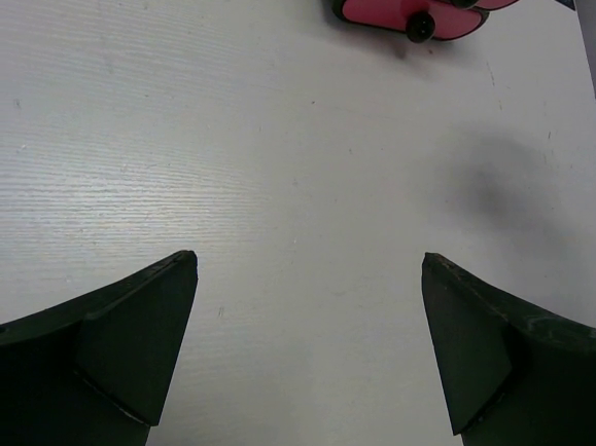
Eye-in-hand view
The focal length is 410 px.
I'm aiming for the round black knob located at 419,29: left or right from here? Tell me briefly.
Going by the photo, right.
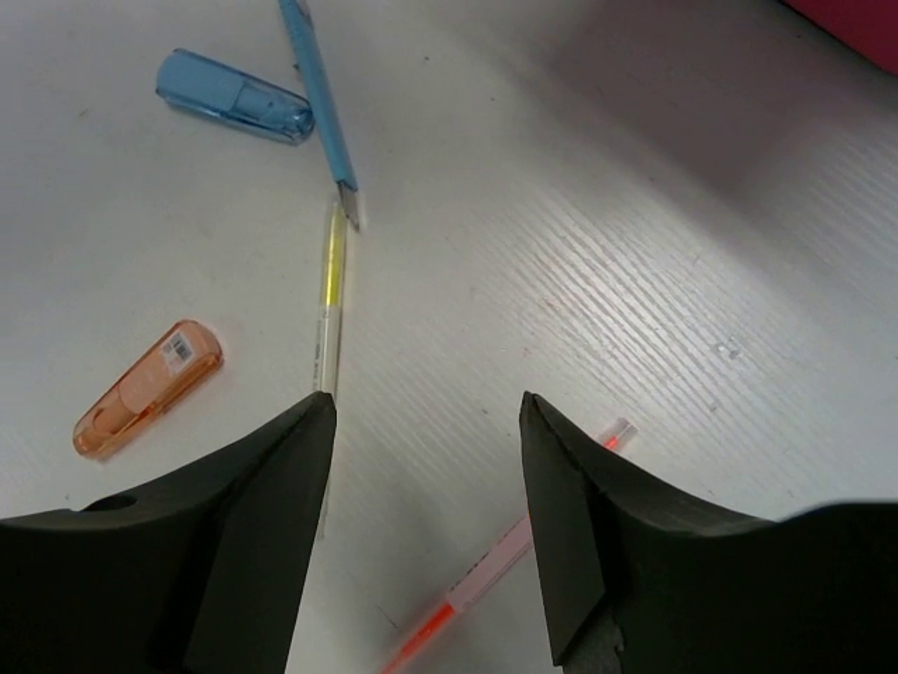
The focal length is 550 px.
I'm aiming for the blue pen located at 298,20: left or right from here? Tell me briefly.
Going by the photo, left.
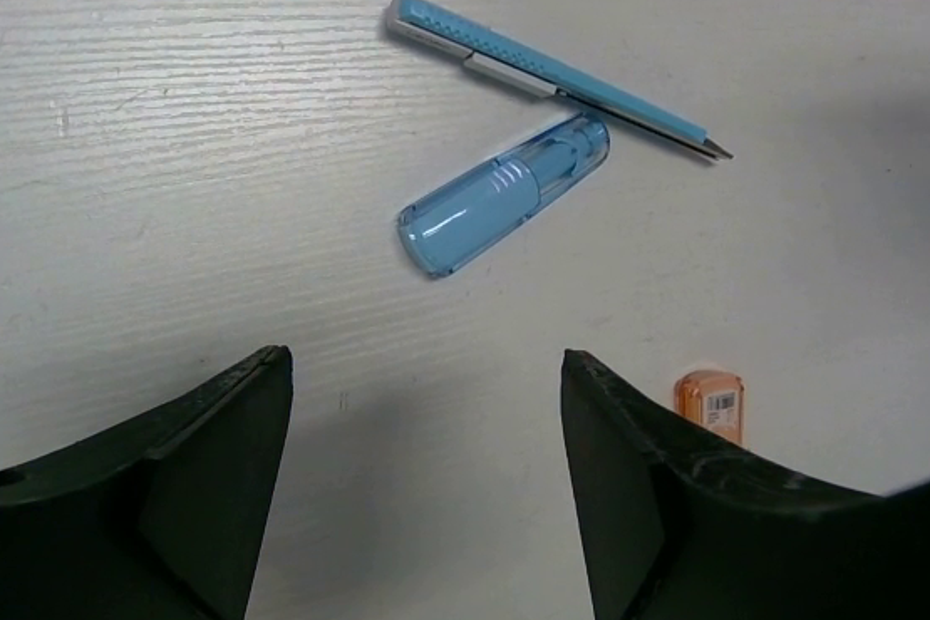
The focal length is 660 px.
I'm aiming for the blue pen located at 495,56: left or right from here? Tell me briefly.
Going by the photo, right.
